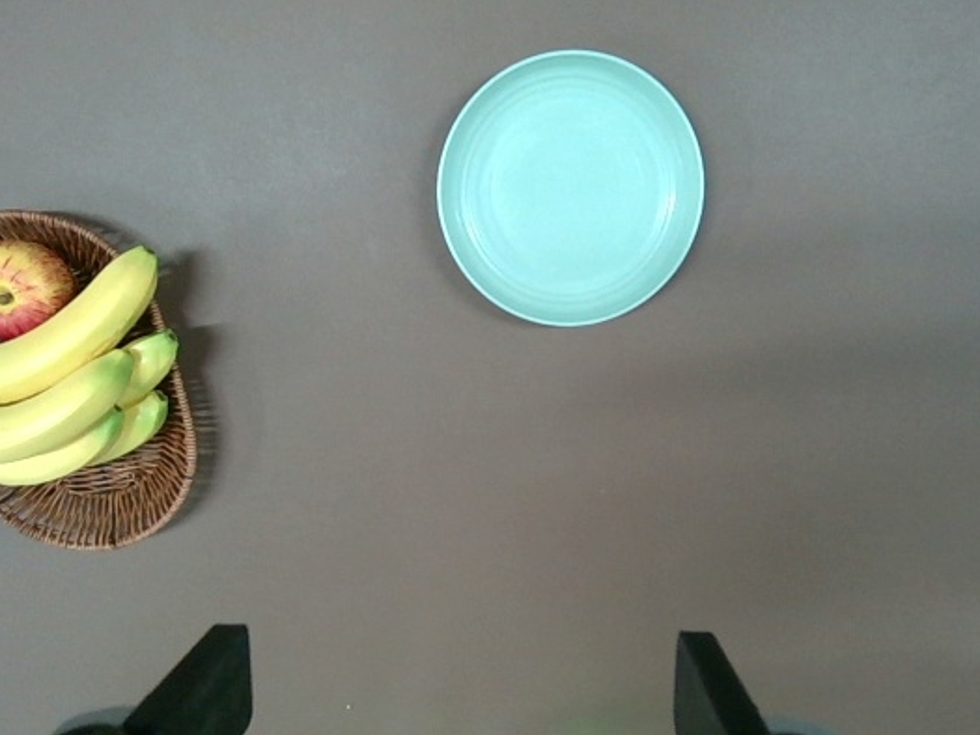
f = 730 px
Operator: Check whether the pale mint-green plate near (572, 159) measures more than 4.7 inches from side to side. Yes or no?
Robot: Yes
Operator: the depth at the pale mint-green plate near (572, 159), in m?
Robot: Around 0.551 meters.
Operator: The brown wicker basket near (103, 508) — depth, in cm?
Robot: Somewhere near 61.3 centimeters.
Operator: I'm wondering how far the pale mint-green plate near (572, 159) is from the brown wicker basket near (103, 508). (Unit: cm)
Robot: Just about 48.5 centimeters.
